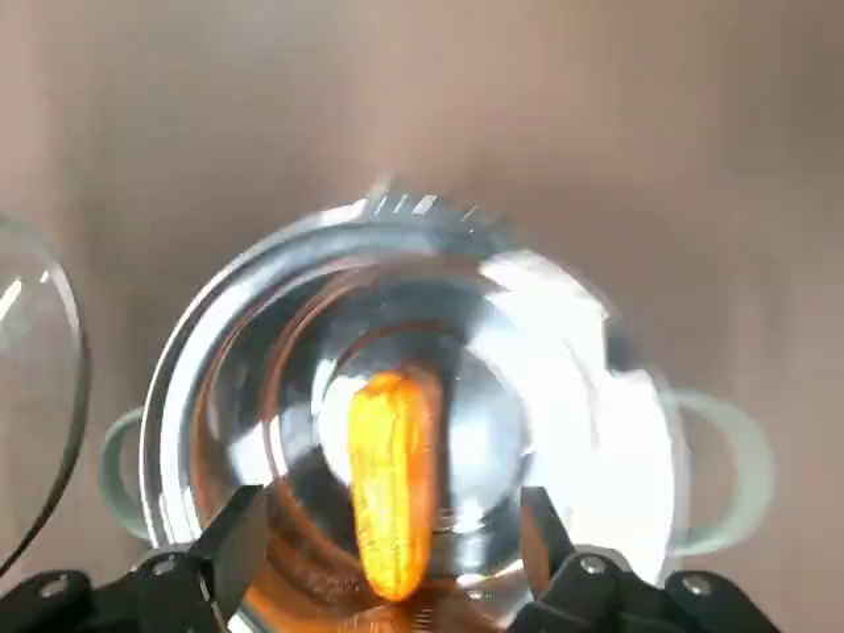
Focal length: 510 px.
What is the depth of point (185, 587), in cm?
9.3
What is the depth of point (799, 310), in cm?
30.9
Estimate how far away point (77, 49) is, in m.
0.382
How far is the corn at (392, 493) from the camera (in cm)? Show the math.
True size ≈ 12.7 cm
Opposite edges: (392, 371), (392, 600)
Size in the image = 600 - 371 = 229 px
Distance from the camera = focal length · true size / size in the image = 510 · 12.7 / 229 = 28.3 cm
